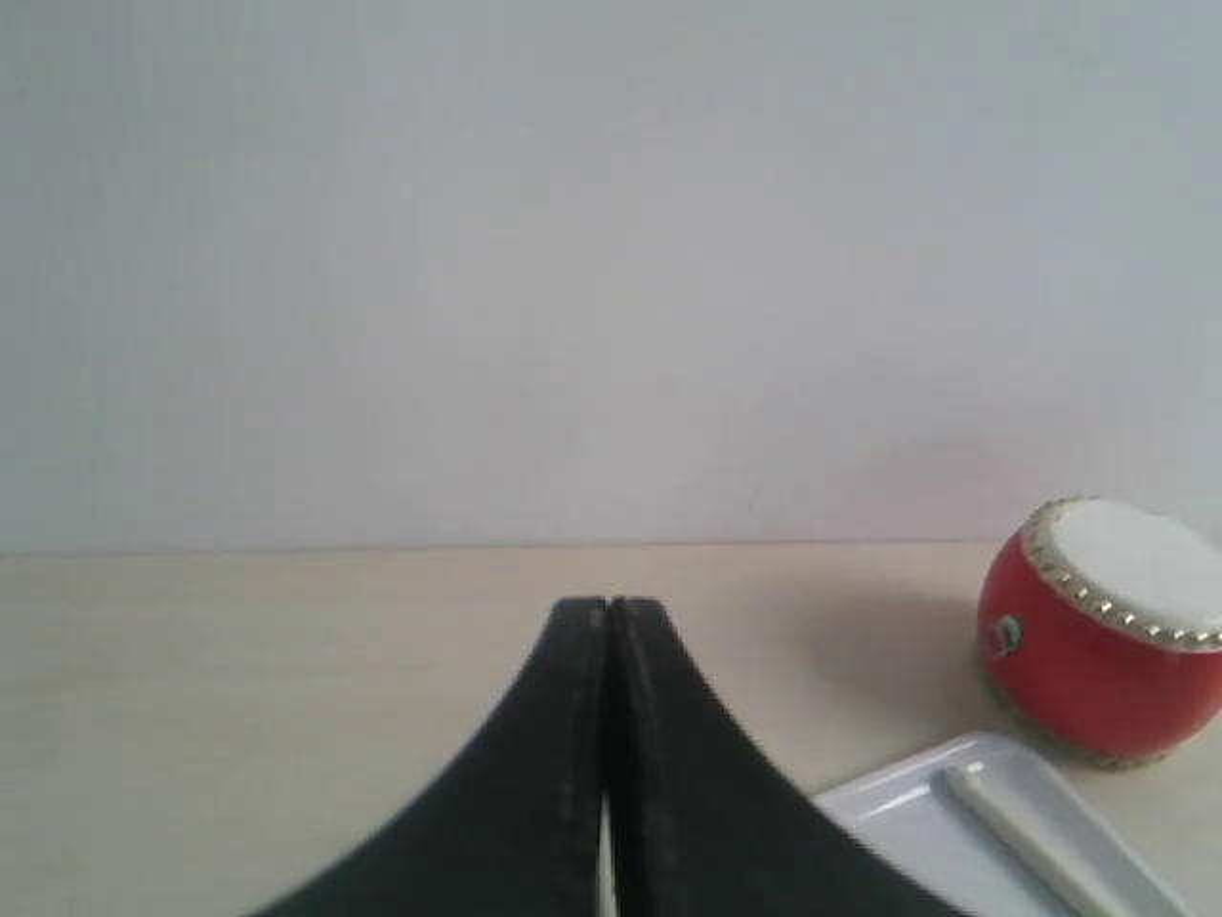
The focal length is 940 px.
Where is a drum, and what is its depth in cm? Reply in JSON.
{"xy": [1100, 600], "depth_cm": 53.7}
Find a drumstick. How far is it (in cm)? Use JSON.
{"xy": [969, 793], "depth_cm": 53.9}
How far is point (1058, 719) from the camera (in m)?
0.569
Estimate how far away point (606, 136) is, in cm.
54.4
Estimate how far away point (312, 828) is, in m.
0.482
